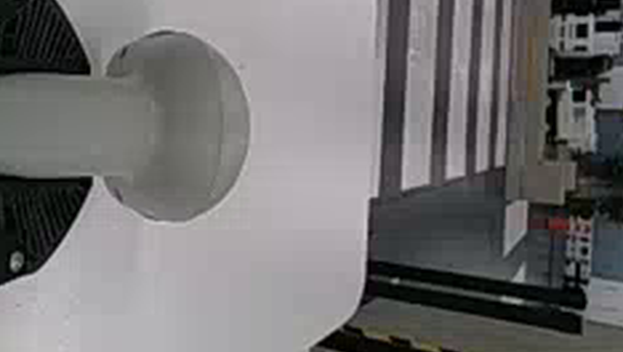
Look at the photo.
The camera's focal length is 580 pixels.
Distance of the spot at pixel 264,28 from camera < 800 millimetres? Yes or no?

Yes

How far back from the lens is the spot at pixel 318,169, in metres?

0.459 metres

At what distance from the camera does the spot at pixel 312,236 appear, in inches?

18.2 inches

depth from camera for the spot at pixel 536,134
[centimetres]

691.1 centimetres

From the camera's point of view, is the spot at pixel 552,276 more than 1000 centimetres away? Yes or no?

Yes

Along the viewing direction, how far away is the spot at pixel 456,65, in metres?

4.003 metres

